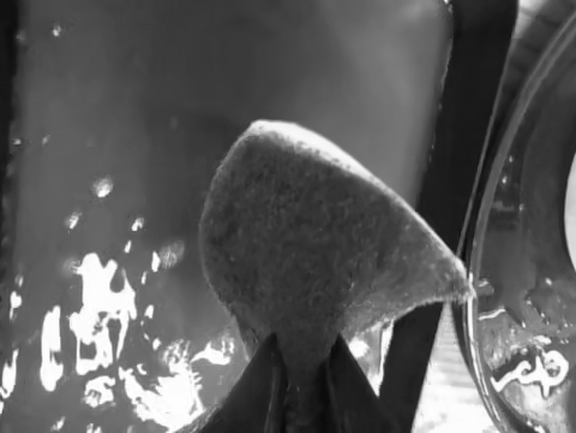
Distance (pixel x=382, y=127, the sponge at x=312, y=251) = 11.8 cm
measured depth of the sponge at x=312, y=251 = 8.8 cm
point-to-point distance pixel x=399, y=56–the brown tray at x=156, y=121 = 11.4 cm
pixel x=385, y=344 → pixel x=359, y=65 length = 14.3 cm
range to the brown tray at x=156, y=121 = 16.0 cm
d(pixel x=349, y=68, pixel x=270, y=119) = 4.4 cm
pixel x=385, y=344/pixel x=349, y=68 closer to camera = pixel x=349, y=68
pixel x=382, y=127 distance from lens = 18.7 cm
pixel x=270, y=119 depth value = 17.2 cm
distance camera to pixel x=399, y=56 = 18.2 cm
